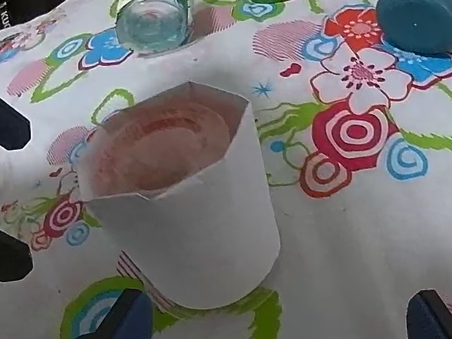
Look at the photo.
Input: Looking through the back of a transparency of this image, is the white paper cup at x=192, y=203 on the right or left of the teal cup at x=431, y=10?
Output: right
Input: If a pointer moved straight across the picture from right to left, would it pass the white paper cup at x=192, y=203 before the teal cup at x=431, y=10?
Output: no
